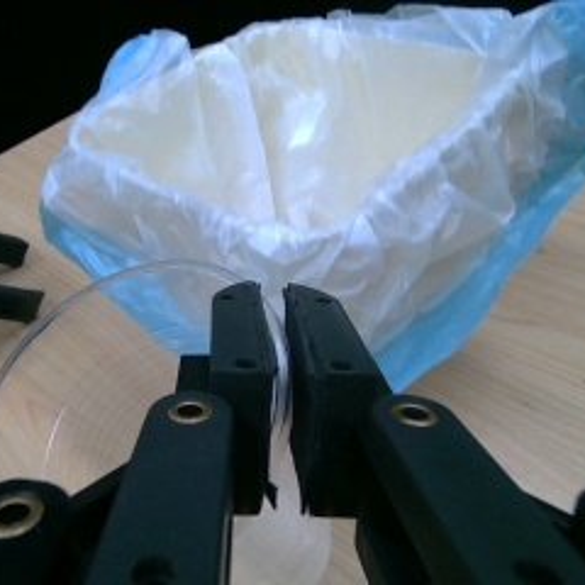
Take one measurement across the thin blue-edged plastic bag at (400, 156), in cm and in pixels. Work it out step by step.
True size: about 23.4 cm
Endpoints: (119, 50), (555, 215)
Size in pixels = sqrt((555 - 119)^2 + (215 - 50)^2) = 466 px
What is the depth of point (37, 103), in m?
1.079
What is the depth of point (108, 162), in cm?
22.0
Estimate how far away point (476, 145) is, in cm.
19.2
